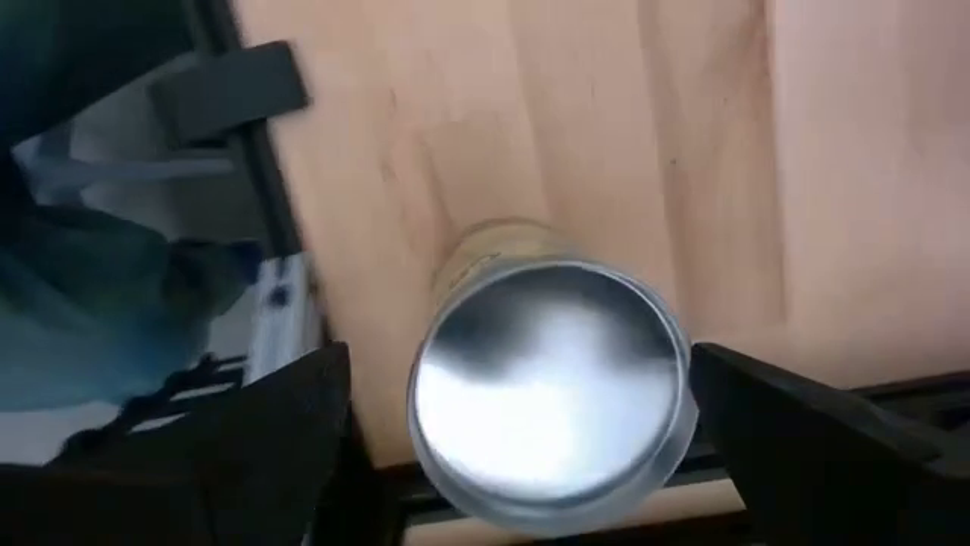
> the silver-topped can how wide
0.067m
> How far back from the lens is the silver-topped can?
Somewhere near 0.116m.
